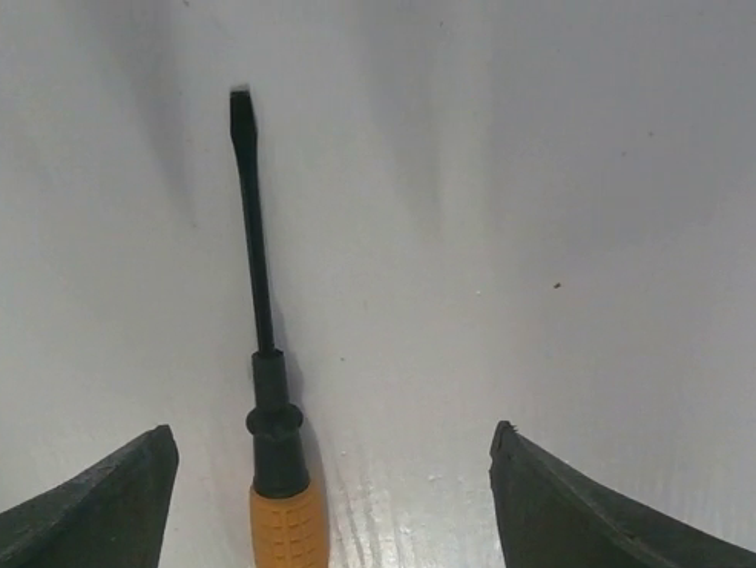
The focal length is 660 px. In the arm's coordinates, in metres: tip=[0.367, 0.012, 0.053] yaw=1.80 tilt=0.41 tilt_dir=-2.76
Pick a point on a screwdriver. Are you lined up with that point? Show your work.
Screwdriver: pixel (273, 416)
Going straight down, the gripper lands at: (342, 352)
Error right in the image: about -0.019 m
Error up in the image: about -0.017 m
Image right, in the arm's axes = (cos(yaw), sin(yaw)) = (cos(1.80), sin(1.80)) = (-0.227, 0.974)
Image up, in the arm's axes = (-sin(yaw), cos(yaw)) = (-0.974, -0.227)
Move = error right * image right + error up * image up = -0.019 * (-0.227, 0.974) + (-0.017) * (-0.974, -0.227) = (0.021, -0.015) m
Goal = tip + move = (0.367, 0.012) + (0.021, -0.015) = (0.388, -0.003) m
Distance to move = sqrt(0.021^2 + (-0.015)^2) = 0.026 m
Lined up (within 0.02 m)? 0.026 >= 0.02, so no
